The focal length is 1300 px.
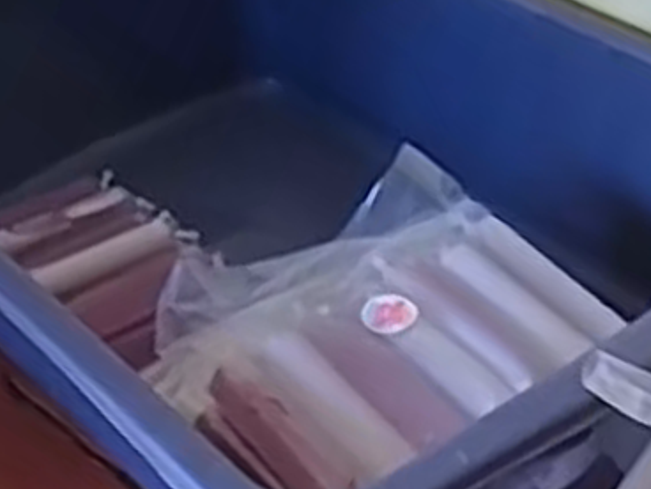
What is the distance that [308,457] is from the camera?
53.4cm

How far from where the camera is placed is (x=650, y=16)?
0.744 metres

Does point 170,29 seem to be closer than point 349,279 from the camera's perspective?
No

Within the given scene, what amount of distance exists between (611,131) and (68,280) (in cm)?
31.5

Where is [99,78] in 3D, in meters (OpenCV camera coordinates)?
(-0.150, -0.110, 0.867)

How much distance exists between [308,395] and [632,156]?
0.283 meters

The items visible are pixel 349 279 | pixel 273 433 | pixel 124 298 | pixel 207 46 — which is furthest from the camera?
pixel 207 46

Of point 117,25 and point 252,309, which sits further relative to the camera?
point 117,25

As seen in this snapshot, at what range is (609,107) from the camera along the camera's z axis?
2.391ft

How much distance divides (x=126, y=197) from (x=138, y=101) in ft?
0.358

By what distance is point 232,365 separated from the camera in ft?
1.865

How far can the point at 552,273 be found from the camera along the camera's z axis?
24.65 inches

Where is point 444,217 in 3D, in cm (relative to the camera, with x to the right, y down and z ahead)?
(6.0, -1.4, 65.1)

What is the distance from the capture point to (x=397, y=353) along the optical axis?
57.0 centimetres

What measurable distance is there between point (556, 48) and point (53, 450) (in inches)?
14.03

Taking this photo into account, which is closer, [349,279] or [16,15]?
[349,279]

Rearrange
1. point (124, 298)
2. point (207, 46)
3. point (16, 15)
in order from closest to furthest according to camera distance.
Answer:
point (124, 298), point (16, 15), point (207, 46)

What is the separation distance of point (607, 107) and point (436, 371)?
0.793 ft

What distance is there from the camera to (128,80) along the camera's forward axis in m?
0.878

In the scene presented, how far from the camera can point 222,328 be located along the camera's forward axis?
22.86 inches

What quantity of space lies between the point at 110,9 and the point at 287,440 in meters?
0.412

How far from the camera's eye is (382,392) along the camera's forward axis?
55.9 centimetres

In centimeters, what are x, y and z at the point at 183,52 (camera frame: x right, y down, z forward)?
(-9.7, -13.1, 89.3)
